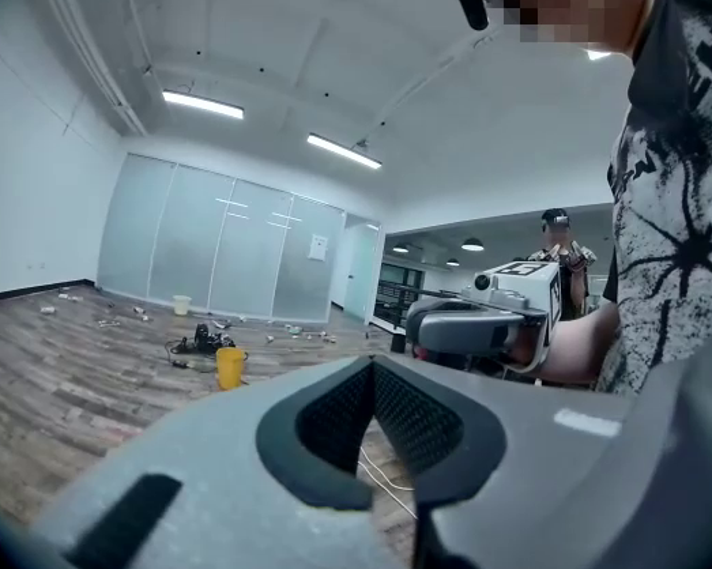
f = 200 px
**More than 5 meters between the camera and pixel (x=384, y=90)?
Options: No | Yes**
No

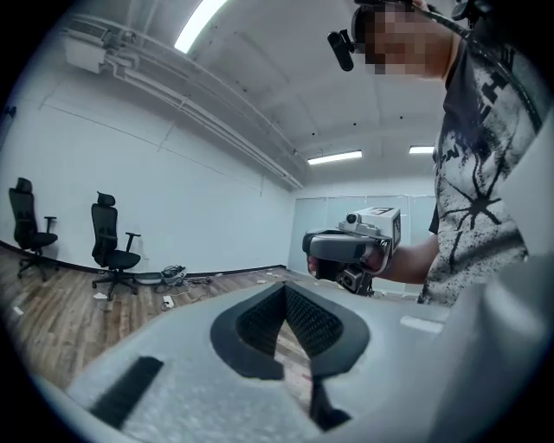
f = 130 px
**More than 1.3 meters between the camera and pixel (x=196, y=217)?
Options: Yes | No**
Yes

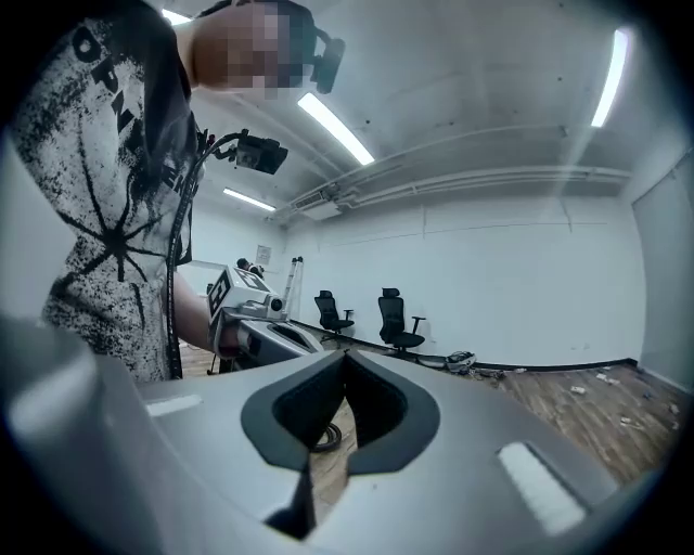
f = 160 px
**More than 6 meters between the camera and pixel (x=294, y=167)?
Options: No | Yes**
No

